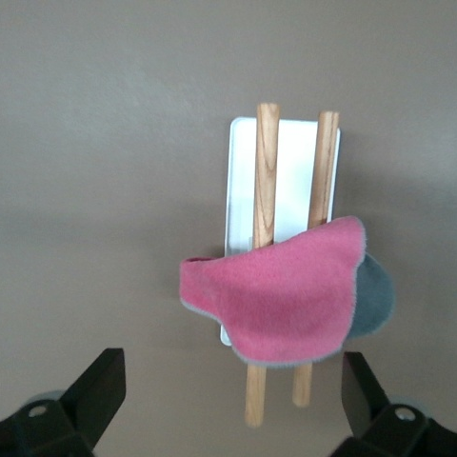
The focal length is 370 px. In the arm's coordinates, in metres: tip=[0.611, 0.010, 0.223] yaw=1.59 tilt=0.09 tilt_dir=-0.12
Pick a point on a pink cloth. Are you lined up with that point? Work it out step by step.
Pink cloth: at (284, 297)
Spot straight below the gripper: (244, 299)
Gap right in the picture ≈ 0.027 m
Gap up in the picture ≈ 0.001 m
Picture right, in the arm's axes = (cos(yaw), sin(yaw)) = (cos(1.59), sin(1.59)) = (-0.019, 1.000)
Picture up, in the arm's axes = (-sin(yaw), cos(yaw)) = (-1.000, -0.019)
Move = gap right × picture right + gap up × picture up = 0.027 × (-0.019, 1.000) + 0.001 × (-1.000, -0.019) = (-0.002, 0.027) m
Target = tip + move = (0.611, 0.010) + (-0.002, 0.027) = (0.609, 0.037) m
Distance to move = √((-0.002)² + 0.027²) = 0.027 m
Lined up (within 0.02 m)? 0.027 ≥ 0.02, so no
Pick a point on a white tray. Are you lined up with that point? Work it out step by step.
White tray: at (296, 133)
Spot straight below the gripper: (244, 299)
Gap right in the picture ≈ 0.047 m
Gap up in the picture ≈ 0.120 m
Picture right, in the arm's axes = (cos(yaw), sin(yaw)) = (cos(1.59), sin(1.59)) = (-0.019, 1.000)
Picture up, in the arm's axes = (-sin(yaw), cos(yaw)) = (-1.000, -0.019)
Move = gap right × picture right + gap up × picture up = 0.047 × (-0.019, 1.000) + 0.120 × (-1.000, -0.019) = (-0.121, 0.045) m
Target = tip + move = (0.611, 0.010) + (-0.121, 0.045) = (0.490, 0.055) m
Distance to move = √((-0.121)² + 0.045²) = 0.129 m
Lined up (within 0.02 m)? 0.129 ≥ 0.02, so no
